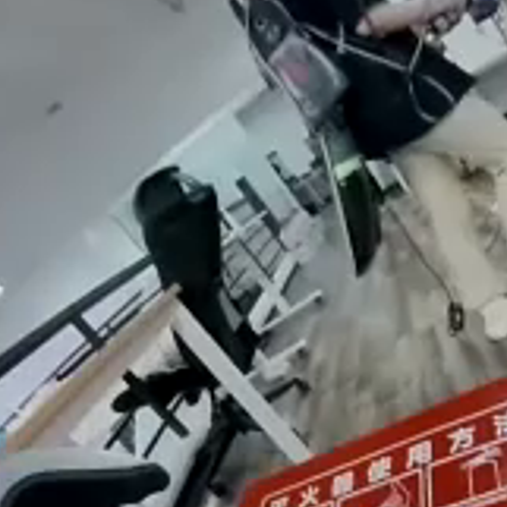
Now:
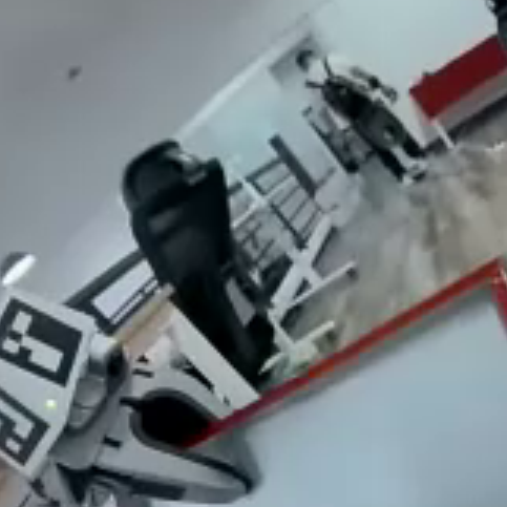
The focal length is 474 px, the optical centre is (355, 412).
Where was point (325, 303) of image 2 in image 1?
[295, 327]
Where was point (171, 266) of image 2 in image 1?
[177, 269]
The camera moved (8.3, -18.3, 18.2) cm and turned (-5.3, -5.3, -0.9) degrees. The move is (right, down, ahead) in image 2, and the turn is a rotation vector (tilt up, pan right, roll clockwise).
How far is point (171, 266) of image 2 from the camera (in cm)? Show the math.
Match in image 1: (177, 269)
Lens distortion: too large to triangulate
Depth ≈ 131.3 cm
